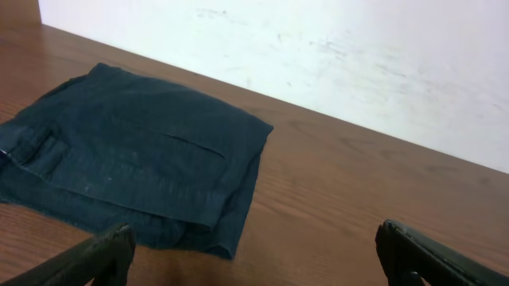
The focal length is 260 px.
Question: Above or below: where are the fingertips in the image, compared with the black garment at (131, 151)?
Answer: below

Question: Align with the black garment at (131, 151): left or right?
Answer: left

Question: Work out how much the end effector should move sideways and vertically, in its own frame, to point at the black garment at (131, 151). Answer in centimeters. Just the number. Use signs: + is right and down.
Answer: -13.0, 5.4

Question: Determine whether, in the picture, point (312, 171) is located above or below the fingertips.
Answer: above

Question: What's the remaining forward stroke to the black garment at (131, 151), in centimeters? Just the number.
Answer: 16.8

